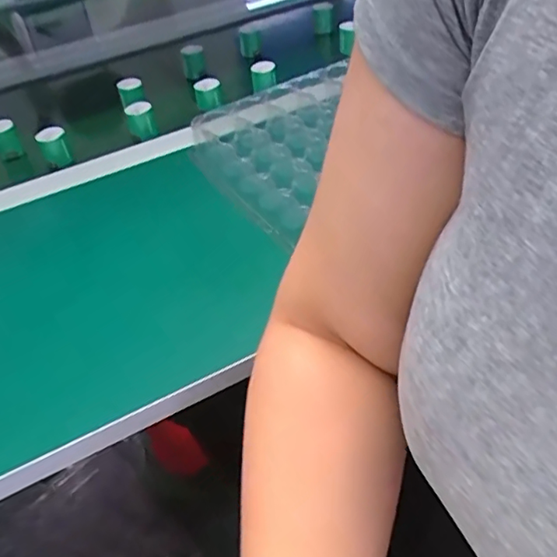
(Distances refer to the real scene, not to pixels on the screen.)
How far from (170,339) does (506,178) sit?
51.7 cm

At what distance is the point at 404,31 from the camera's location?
8.90 inches

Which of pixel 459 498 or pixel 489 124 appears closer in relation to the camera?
pixel 489 124

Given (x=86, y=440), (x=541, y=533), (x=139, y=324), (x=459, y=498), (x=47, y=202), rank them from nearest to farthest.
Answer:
(x=541, y=533) < (x=459, y=498) < (x=86, y=440) < (x=47, y=202) < (x=139, y=324)

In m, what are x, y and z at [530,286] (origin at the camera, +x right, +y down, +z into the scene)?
(0.085, 0.003, 0.190)

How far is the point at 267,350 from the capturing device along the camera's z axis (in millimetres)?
325

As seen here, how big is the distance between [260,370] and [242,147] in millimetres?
310

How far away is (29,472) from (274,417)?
0.175m

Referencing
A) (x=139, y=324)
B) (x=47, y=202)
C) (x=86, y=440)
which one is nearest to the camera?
(x=86, y=440)

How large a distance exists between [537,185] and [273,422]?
18.3 cm

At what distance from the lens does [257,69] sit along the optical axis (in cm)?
68.3

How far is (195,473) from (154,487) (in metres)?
0.075

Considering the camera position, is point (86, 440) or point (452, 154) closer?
point (452, 154)

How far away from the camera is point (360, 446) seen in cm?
28.8

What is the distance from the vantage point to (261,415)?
1.023 feet

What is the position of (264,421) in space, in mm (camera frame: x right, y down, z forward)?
(-7, 78, 308)

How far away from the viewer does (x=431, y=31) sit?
218 millimetres

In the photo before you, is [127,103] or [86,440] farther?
[127,103]

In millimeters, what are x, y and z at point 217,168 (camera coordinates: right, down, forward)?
(-62, -111, 571)

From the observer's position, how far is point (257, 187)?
0.535 metres

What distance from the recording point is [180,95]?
30.86 inches

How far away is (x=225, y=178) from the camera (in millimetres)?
558

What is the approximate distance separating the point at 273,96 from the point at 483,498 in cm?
51.5
